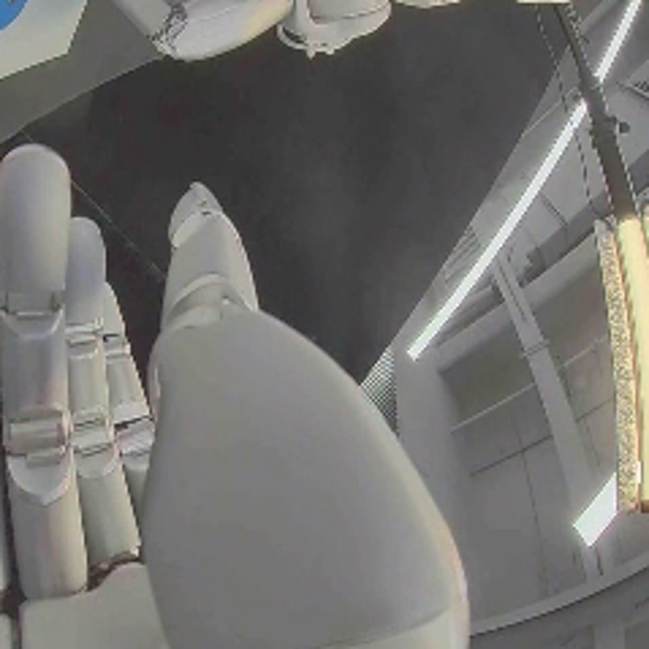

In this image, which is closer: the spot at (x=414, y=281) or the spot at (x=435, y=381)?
the spot at (x=414, y=281)
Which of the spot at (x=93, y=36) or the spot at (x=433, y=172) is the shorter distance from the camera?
the spot at (x=93, y=36)
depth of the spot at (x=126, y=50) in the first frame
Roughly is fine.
0.4 m
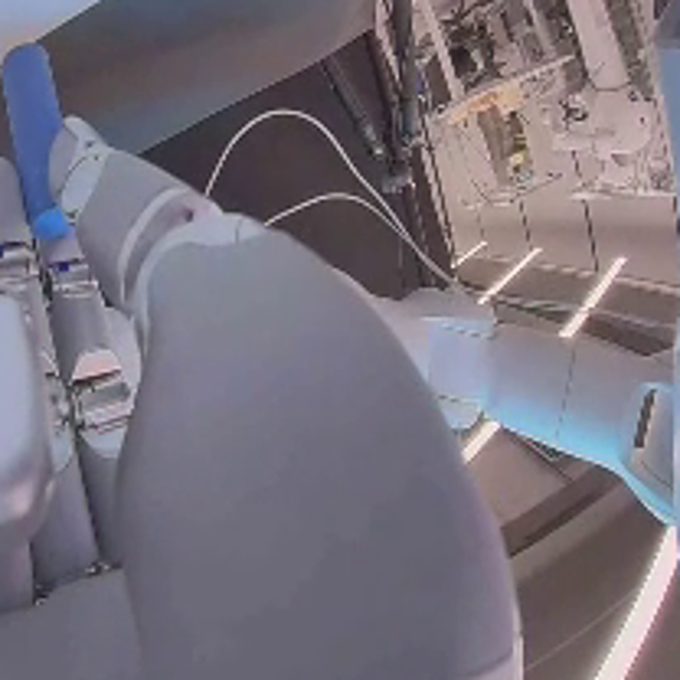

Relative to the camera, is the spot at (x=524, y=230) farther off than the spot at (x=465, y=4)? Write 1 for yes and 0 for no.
1
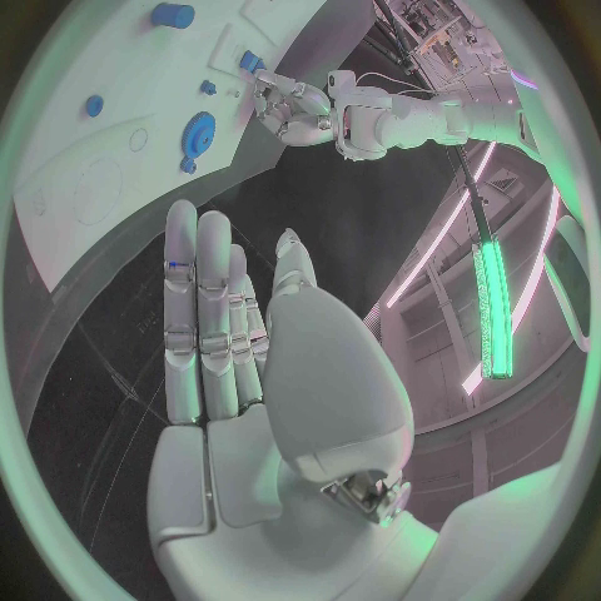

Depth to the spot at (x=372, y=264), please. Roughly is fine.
1.1 m
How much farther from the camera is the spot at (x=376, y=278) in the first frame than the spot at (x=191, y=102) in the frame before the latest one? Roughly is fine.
0.7 m
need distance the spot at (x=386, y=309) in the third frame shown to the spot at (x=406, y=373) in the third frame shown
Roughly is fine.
0.7 m
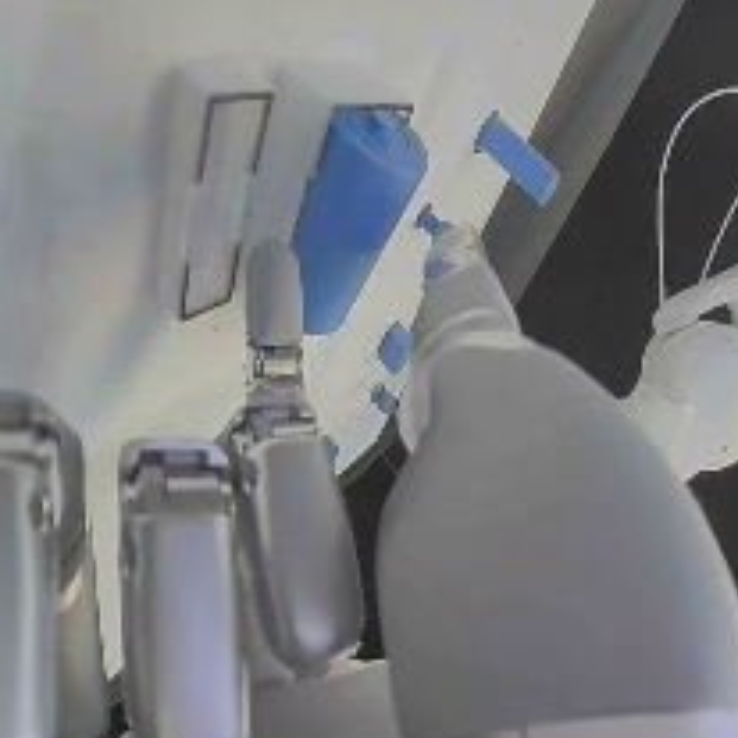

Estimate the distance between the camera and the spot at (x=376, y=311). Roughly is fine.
0.3 m
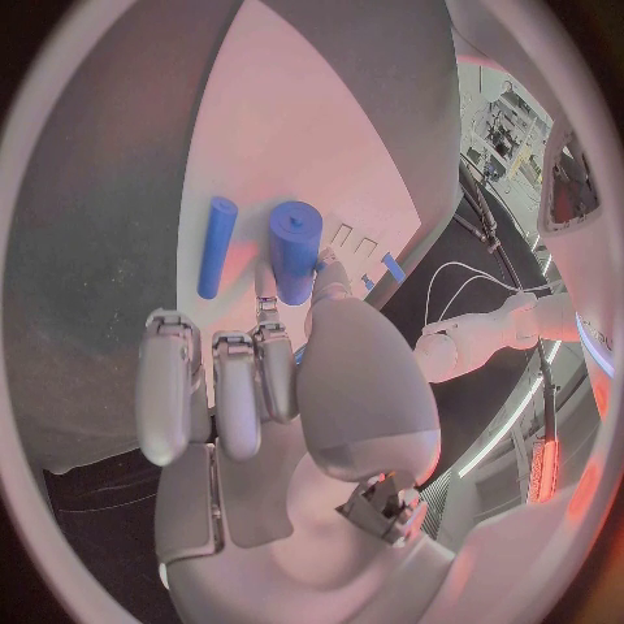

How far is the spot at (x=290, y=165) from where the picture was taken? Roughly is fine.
0.1 m
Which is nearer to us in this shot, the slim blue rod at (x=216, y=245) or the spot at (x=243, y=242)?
the slim blue rod at (x=216, y=245)
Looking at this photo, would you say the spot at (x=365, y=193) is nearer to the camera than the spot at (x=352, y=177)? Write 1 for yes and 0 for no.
0
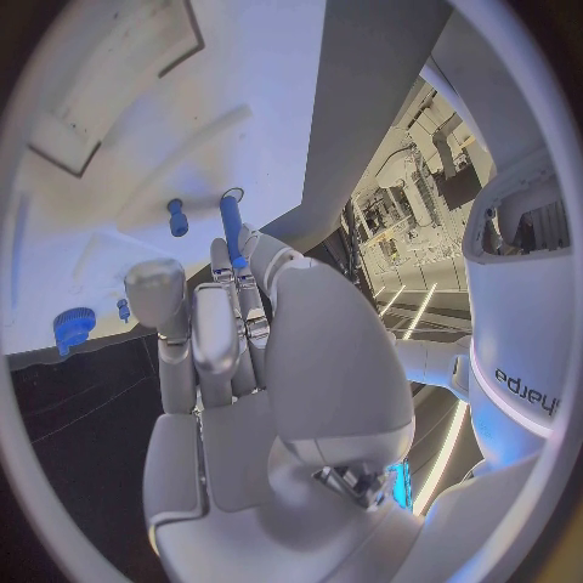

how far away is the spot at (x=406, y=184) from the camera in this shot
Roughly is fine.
2.1 m
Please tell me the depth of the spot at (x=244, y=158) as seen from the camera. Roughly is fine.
0.1 m
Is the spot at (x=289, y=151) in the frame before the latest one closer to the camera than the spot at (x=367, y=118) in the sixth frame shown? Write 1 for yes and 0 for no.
1
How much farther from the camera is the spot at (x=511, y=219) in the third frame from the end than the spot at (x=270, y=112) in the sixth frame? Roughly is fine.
0.3 m
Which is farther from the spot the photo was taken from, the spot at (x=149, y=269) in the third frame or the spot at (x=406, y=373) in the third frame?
the spot at (x=406, y=373) in the third frame
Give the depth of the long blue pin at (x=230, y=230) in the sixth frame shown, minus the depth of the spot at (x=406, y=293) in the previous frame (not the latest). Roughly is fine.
-0.6 m
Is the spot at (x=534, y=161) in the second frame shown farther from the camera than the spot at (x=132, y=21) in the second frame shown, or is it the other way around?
the spot at (x=534, y=161) in the second frame shown
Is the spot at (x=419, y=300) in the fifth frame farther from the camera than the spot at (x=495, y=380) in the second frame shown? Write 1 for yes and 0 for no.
1
